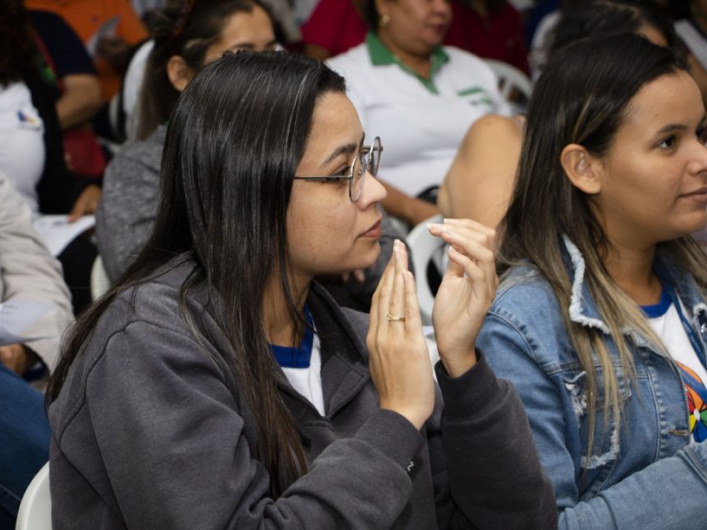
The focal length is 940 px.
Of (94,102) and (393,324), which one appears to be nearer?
(393,324)

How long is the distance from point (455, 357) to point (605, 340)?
39cm

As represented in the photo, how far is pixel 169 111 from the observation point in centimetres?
261

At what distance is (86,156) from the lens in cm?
361

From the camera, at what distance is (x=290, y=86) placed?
1.32 meters

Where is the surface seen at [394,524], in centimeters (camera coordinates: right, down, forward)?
(6, 37, 133)

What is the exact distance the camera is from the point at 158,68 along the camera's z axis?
261 centimetres

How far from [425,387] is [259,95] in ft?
1.51

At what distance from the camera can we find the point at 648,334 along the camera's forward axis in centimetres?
160

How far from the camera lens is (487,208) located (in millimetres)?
2162

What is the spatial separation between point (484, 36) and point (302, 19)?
91 centimetres

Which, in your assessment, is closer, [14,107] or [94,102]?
[14,107]

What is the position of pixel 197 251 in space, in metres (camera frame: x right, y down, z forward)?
(-0.22, -0.02, 1.31)

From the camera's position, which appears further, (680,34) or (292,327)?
(680,34)

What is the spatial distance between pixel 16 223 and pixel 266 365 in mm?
1323

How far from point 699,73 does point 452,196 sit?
219 cm

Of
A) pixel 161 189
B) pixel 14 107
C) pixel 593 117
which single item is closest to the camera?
pixel 161 189

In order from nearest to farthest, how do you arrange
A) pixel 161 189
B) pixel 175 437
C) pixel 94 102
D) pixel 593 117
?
pixel 175 437 → pixel 161 189 → pixel 593 117 → pixel 94 102

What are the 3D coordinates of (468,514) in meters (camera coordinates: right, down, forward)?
(0.17, 0.37, 1.38)

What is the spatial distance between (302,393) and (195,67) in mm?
1403

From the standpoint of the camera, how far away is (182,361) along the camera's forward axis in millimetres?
1156

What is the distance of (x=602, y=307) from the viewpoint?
1.61 metres

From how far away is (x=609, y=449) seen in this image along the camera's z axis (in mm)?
1526
